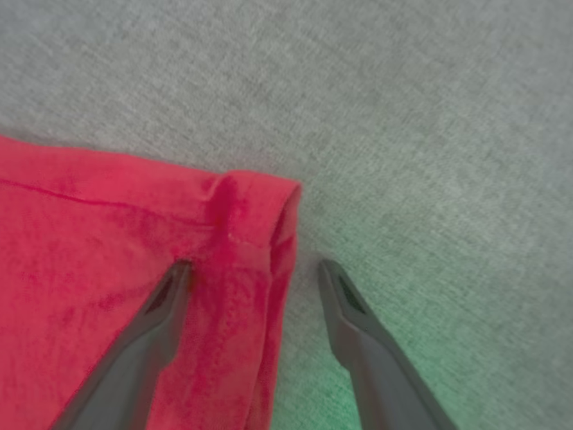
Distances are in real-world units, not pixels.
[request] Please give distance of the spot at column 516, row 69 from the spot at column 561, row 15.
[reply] Somewhere around 2.8 centimeters.
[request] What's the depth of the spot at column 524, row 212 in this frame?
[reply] That's 11.9 centimeters.
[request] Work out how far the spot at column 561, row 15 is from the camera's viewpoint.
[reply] 12.1 centimeters or so.
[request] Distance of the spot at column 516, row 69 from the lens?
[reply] It's about 11.9 centimeters away.
